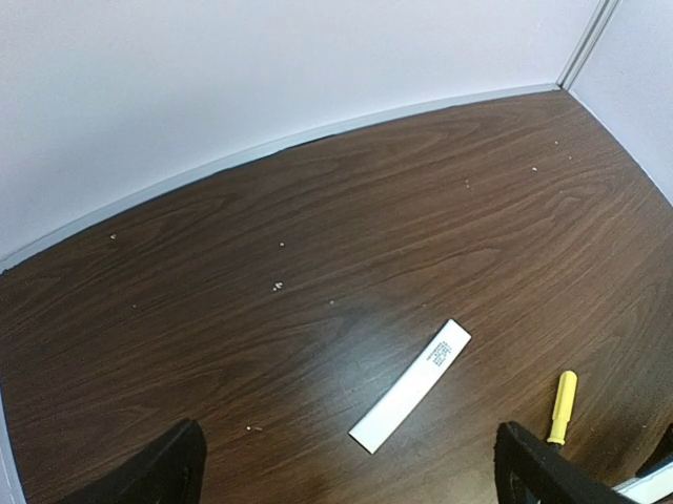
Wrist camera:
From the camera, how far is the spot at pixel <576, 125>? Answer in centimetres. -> 56.6 cm.
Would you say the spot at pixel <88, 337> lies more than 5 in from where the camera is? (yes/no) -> Yes.
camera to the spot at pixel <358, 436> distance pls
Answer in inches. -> 11.3 in.
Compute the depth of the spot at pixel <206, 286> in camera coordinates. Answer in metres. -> 0.342 m.
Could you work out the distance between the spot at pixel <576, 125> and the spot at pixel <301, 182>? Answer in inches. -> 22.1 in.
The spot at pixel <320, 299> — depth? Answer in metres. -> 0.348 m.
